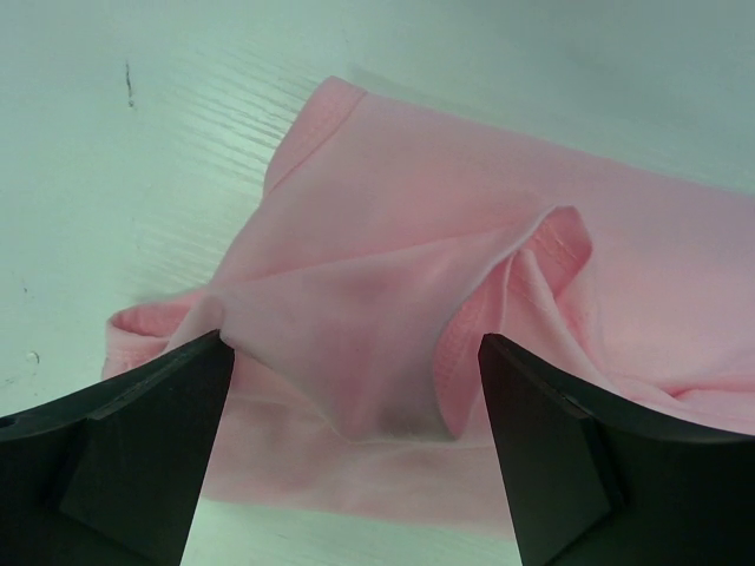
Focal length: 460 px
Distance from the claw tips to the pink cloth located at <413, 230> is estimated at 5cm.
